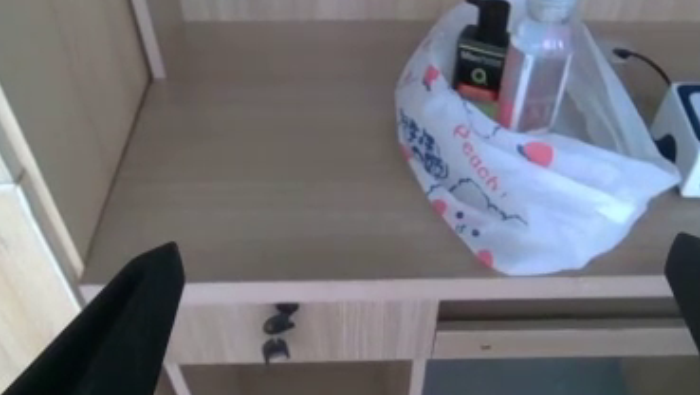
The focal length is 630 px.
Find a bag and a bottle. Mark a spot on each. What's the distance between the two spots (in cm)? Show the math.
Bag: at (539, 196), depth ≈ 49.0 cm
Bottle: at (539, 48), depth ≈ 49.3 cm
Offset across the image ≈ 11.8 cm
Depth offset = 49.3 - 49.0 = 0.3 cm
Straight-line distance = √(offset across the image² + depth offset²) = √(11.8² + 0.3²) = 11.8 cm
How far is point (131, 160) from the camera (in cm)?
60.6
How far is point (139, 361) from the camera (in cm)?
11.1
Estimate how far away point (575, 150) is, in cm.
48.3
